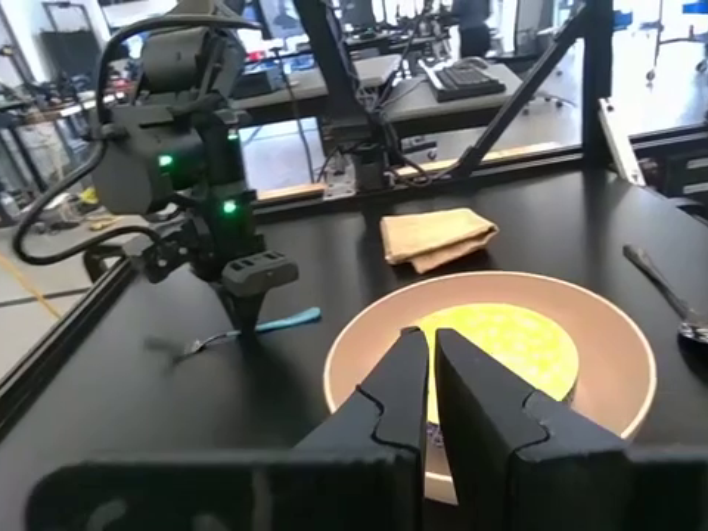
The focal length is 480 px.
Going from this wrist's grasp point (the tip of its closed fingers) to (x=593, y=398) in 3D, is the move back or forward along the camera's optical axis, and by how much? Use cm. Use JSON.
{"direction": "forward", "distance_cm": 19.4}

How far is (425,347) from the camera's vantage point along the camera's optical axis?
93 mm

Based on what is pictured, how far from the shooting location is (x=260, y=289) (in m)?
0.394

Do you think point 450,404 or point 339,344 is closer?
point 450,404

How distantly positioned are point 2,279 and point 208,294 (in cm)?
333.5

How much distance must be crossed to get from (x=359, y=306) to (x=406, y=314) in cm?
9.9

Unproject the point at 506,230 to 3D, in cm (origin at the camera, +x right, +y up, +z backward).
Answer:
(19.1, 4.3, -58.3)

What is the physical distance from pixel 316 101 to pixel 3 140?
400.5 cm

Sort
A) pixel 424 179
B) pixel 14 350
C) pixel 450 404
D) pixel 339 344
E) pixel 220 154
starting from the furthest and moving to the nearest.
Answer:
pixel 14 350, pixel 424 179, pixel 220 154, pixel 339 344, pixel 450 404

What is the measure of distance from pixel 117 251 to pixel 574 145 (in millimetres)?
738

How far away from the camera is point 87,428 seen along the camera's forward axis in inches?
16.36

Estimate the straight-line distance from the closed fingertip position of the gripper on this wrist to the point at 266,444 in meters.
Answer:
0.283

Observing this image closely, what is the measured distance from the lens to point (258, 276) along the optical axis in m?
0.390

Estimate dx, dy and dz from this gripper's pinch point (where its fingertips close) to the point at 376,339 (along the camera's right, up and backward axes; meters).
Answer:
(0.001, -0.040, -0.277)

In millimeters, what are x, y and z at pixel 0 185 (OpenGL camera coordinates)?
(-2815, 642, -4001)

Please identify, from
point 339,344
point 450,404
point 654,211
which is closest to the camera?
point 450,404

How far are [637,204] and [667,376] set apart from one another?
32.2cm

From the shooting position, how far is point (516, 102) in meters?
0.706

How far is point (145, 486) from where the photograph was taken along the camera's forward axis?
0.035m

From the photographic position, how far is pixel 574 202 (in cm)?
61.8

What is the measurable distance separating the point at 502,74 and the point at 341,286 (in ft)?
2.938

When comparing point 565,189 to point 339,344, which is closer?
point 339,344

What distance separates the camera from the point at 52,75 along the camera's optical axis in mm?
4102

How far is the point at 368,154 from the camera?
75.4 centimetres

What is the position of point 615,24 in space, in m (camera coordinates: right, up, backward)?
(0.370, 0.341, -0.647)

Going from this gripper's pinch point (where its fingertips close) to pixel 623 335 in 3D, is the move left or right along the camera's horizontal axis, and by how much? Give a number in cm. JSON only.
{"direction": "right", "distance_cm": 16.2}
